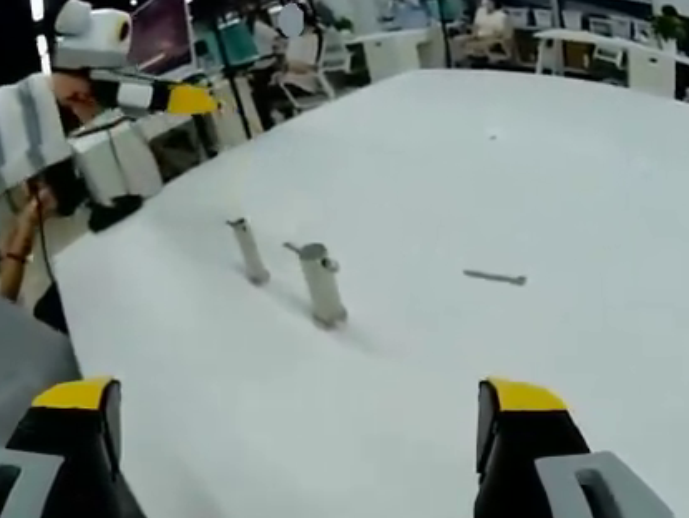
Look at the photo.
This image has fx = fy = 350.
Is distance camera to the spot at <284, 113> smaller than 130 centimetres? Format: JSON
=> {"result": false}
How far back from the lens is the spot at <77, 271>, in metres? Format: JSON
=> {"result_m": 0.392}
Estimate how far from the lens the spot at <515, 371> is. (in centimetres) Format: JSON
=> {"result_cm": 19.7}
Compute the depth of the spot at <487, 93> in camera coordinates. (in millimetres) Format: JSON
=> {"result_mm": 696}
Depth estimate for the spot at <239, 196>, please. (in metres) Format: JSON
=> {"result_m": 0.476}
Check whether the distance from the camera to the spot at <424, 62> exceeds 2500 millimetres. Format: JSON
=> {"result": true}
